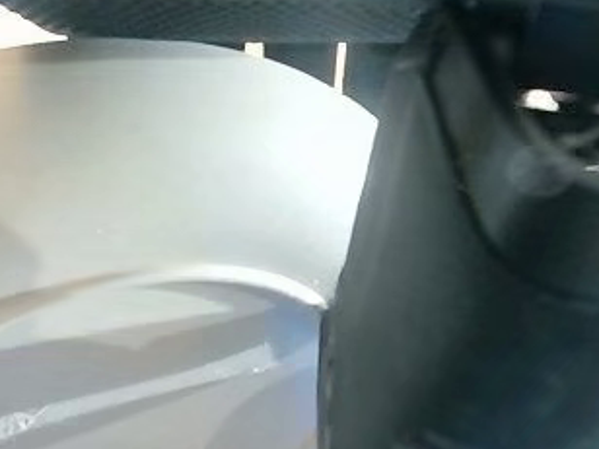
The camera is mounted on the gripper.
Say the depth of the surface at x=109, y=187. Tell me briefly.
Roughly 0.094 m.
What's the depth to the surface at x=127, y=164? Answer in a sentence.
The camera is 0.092 m from the surface at x=127, y=164.
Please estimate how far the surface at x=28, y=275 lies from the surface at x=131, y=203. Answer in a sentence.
It's about 0.023 m.
